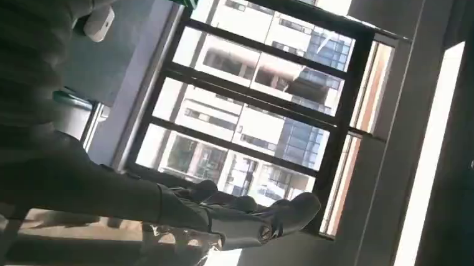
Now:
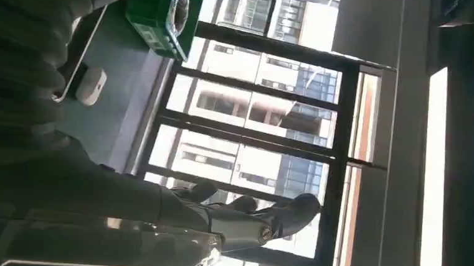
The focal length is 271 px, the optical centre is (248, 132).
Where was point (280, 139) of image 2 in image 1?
[285, 103]
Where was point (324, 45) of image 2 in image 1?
[340, 9]
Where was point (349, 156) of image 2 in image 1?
[351, 126]
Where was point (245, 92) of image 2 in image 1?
[254, 53]
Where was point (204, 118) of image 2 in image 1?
[210, 75]
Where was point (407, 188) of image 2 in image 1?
[403, 162]
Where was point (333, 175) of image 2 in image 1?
[332, 145]
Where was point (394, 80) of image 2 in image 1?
[408, 52]
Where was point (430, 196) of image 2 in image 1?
[423, 169]
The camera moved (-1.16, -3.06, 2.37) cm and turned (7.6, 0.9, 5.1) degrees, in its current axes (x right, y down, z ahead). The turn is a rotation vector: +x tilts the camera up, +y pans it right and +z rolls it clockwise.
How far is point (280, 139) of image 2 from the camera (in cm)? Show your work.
In image 1: (285, 103)
Lens distortion: small
Corrected for the turn = (285, 103) rotated by (-7.6, -0.9, -5.1) degrees = (279, 136)
Shift in y = 136 − 139 = -3 px, too small to triangulate
Estimated depth ≈ 284.7 cm
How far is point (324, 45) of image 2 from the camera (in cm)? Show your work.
In image 1: (340, 9)
Lens distortion: small
Corrected for the turn = (340, 9) rotated by (-7.6, -0.9, -5.1) degrees = (322, 44)
Shift in x = 322 − 324 = -2 px, too small to triangulate
Estimated depth ≈ 302.4 cm
